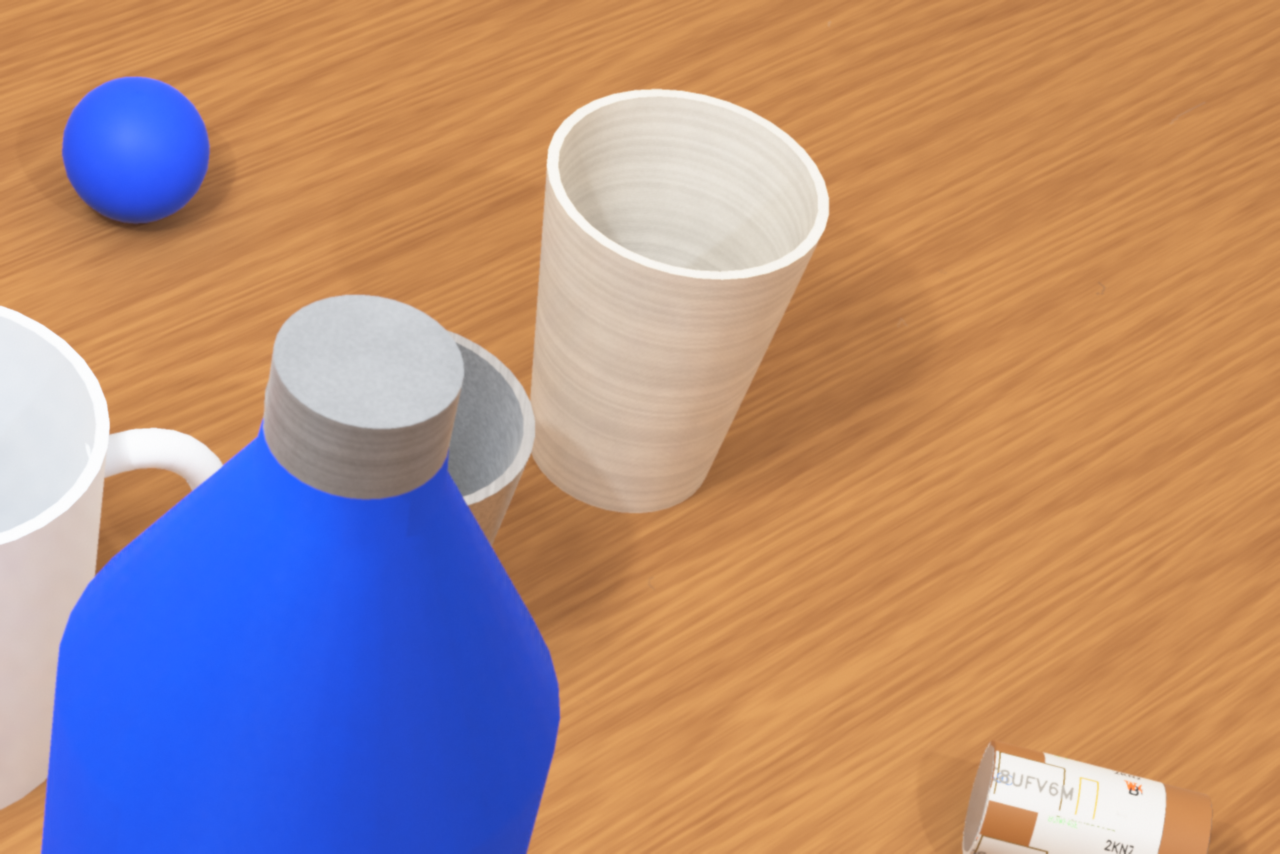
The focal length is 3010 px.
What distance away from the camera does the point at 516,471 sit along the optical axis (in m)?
0.774

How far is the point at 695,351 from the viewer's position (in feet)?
2.755

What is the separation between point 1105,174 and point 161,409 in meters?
0.359

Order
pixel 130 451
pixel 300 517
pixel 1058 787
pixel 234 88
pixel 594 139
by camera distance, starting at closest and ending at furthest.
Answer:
pixel 300 517, pixel 130 451, pixel 1058 787, pixel 594 139, pixel 234 88

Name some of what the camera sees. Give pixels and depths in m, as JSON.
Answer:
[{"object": "ball", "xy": [135, 149], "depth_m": 0.913}, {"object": "cup", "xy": [649, 326], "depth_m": 0.832}]

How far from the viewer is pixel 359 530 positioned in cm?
47.6

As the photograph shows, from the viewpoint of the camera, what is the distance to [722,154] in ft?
2.883

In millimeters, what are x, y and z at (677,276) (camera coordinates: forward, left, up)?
(815, -10, 41)

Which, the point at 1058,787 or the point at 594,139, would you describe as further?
the point at 594,139

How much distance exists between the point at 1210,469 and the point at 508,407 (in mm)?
271

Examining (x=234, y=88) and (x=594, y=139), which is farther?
(x=234, y=88)

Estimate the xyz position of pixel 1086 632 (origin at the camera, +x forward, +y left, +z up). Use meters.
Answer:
(0.898, -0.133, -0.061)

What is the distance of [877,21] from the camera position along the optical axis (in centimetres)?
109.8

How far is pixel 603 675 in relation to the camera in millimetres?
850

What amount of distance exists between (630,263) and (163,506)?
157mm

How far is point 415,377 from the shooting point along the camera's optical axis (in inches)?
18.53

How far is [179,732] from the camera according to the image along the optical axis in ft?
1.613

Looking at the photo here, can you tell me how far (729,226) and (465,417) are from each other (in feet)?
0.393
